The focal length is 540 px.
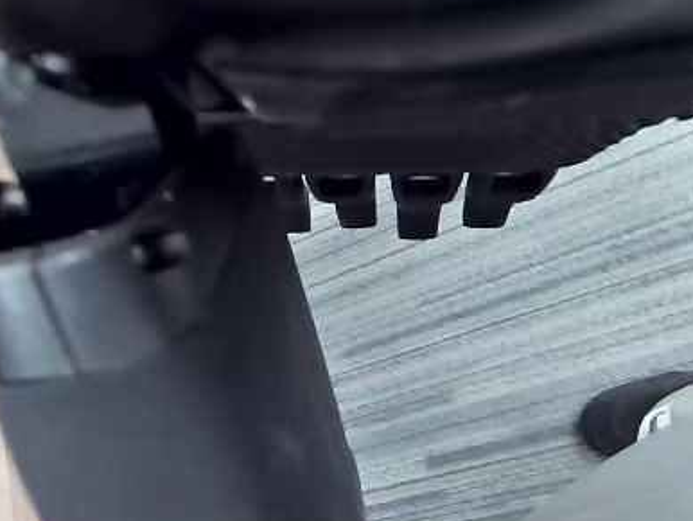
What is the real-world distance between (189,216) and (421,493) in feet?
1.984

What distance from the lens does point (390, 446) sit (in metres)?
0.610

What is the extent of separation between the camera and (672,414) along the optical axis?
481 mm

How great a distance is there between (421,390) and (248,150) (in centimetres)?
57.5

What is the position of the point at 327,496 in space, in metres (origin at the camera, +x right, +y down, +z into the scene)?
(-0.002, 0.030, 0.067)

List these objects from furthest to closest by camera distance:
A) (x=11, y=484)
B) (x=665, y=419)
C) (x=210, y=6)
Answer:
1. (x=11, y=484)
2. (x=665, y=419)
3. (x=210, y=6)

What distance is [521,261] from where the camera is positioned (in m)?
0.591

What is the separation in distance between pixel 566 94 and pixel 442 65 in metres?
0.016

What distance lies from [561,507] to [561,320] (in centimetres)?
48.4

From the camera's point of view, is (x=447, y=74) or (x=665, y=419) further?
(x=665, y=419)

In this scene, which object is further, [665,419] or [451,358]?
[451,358]

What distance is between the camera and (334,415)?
7.4 centimetres

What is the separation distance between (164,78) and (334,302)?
614 millimetres

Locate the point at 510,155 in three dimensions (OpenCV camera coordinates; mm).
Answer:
(23, -14, 76)

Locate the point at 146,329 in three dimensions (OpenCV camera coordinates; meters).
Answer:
(-0.019, 0.006, 0.050)

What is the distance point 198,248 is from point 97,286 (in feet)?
0.033

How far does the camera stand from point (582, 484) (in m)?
0.125

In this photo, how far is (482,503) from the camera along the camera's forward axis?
0.563m

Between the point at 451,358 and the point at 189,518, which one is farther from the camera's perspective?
the point at 451,358

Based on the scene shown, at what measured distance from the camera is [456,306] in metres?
0.608

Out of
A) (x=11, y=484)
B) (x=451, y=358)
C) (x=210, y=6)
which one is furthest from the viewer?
(x=11, y=484)

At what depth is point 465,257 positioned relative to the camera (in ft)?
2.014

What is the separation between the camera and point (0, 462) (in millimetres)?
719
